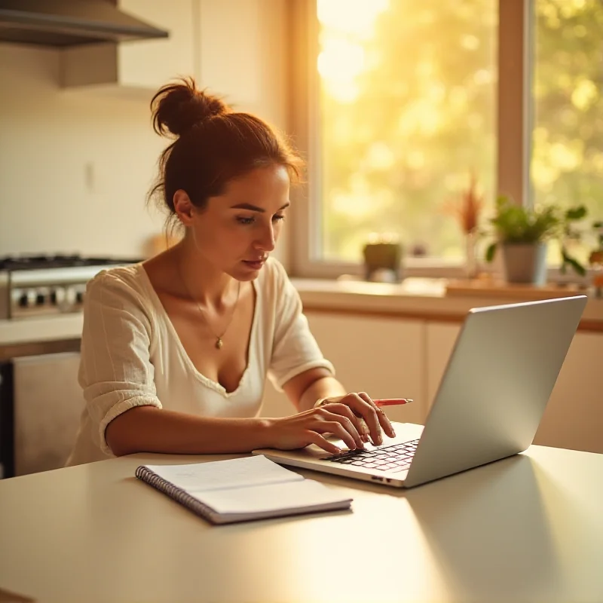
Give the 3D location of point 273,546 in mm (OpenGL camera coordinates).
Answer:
(-30, -264, -1017)

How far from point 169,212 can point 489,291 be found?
53.8 inches

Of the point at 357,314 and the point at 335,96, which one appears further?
the point at 335,96

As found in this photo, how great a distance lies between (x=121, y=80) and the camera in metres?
3.29

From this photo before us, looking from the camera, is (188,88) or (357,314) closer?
(188,88)

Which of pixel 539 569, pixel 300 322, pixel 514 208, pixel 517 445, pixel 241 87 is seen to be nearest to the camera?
pixel 539 569

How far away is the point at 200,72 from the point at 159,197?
1708 millimetres

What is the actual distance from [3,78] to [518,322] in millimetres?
2666

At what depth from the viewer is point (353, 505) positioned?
117 centimetres

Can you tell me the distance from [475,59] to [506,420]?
2458 millimetres

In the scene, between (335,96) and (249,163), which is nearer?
(249,163)

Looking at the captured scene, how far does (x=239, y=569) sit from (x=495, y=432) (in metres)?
0.54

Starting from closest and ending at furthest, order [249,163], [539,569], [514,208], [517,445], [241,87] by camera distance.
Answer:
[539,569] < [517,445] < [249,163] < [514,208] < [241,87]

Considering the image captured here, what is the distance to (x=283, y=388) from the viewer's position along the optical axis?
6.84ft

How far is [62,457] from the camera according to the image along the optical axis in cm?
303

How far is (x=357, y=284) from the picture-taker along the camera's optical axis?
3.53 meters

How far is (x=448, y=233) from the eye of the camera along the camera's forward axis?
369cm

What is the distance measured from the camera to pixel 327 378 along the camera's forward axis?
6.59ft

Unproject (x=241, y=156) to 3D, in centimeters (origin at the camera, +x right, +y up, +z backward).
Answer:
(-11, 27, -176)

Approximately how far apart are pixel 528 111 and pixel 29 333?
1898 millimetres

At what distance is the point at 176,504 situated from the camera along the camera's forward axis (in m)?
1.17

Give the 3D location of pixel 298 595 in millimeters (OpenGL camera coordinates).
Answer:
(-3, -276, -883)

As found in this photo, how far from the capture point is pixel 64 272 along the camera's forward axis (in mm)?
3064
